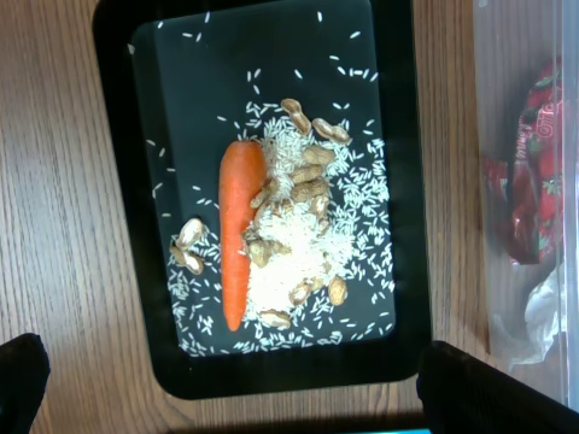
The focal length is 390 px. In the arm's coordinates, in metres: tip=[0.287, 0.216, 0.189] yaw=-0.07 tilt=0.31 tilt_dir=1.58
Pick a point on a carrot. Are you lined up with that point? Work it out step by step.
Carrot: at (241, 168)
Spot straight below the gripper: (239, 232)
Error right in the image ≈ 0.001 m
Error up in the image ≈ 0.042 m
Image right, in the arm's axes = (cos(yaw), sin(yaw)) = (cos(-0.07), sin(-0.07)) = (0.998, -0.070)
Image up, in the arm's axes = (-sin(yaw), cos(yaw)) = (0.070, 0.998)
Move = error right · image right + error up · image up = 0.001 · (0.998, -0.070) + 0.042 · (0.070, 0.998) = (0.004, 0.042) m
New position = tip + move = (0.287, 0.216) + (0.004, 0.042) = (0.291, 0.258) m
Length of the move = √(0.004² + 0.042²) = 0.042 m
Lined up (within 0.02 m)? 0.042 ≥ 0.02, so no
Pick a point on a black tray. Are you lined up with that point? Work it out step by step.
Black tray: at (370, 361)
Spot straight below the gripper: (239, 232)
Error right in the image ≈ 0.100 m
Error up in the image ≈ -0.102 m
Image right, in the arm's axes = (cos(yaw), sin(yaw)) = (cos(-0.07), sin(-0.07)) = (0.998, -0.070)
Image up, in the arm's axes = (-sin(yaw), cos(yaw)) = (0.070, 0.998)
Move = error right · image right + error up · image up = 0.100 · (0.998, -0.070) + (-0.102) · (0.070, 0.998) = (0.093, -0.109) m
New position = tip + move = (0.287, 0.216) + (0.093, -0.109) = (0.380, 0.107) m
Length of the move = √(0.093² + (-0.109)²) = 0.143 m
Lined up (within 0.02 m)? 0.143 ≥ 0.02, so no
